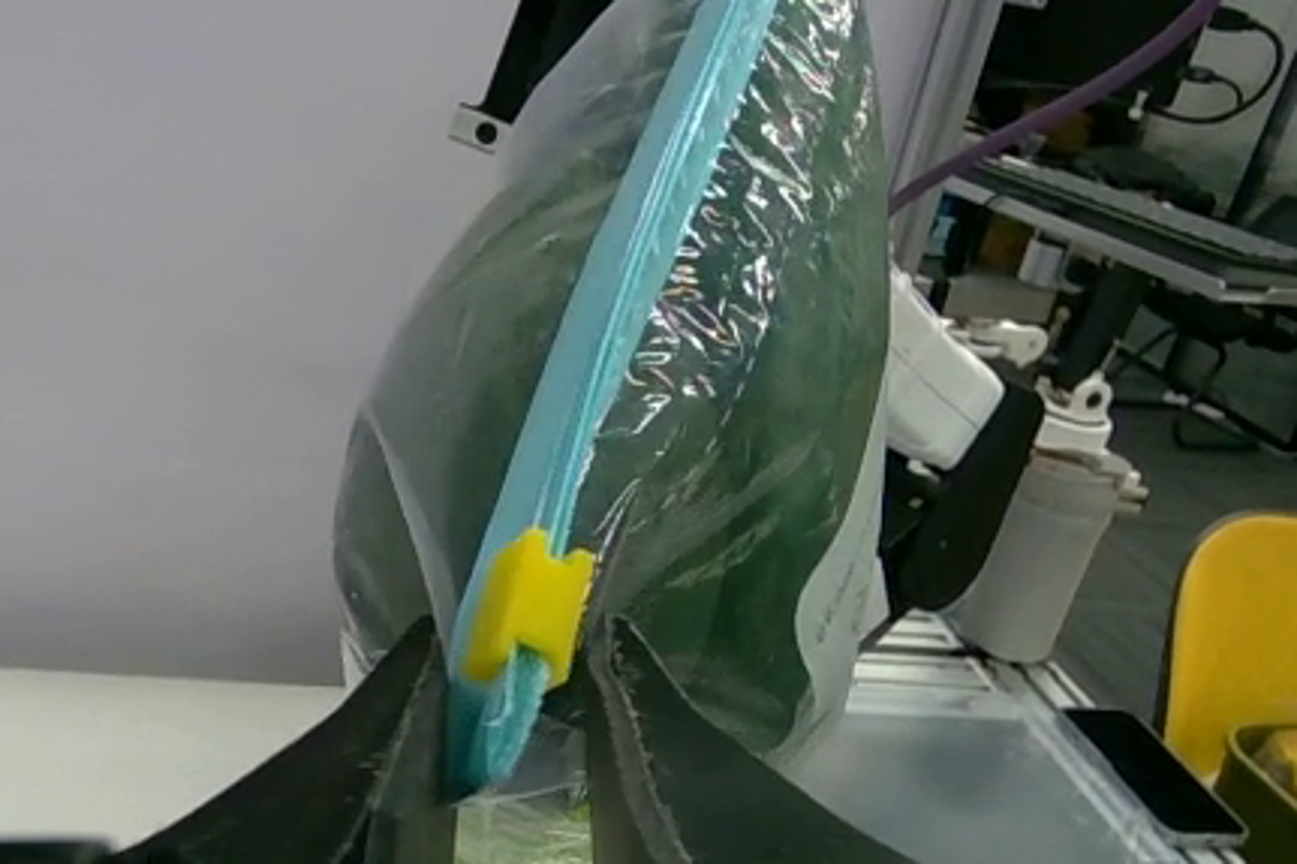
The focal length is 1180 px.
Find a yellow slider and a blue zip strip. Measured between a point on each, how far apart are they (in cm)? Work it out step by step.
Yellow slider: pixel (531, 606), depth ≈ 13.4 cm
Blue zip strip: pixel (663, 224), depth ≈ 16.1 cm
Gap across the image ≈ 5.3 cm
Depth gap = 16.1 - 13.4 = 2.7 cm
Total distance = √(gap across the image² + depth gap²) = √(5.3² + 2.7²) = 5.9 cm
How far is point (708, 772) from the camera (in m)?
0.09
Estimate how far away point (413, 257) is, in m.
0.76
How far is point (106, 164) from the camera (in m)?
0.70
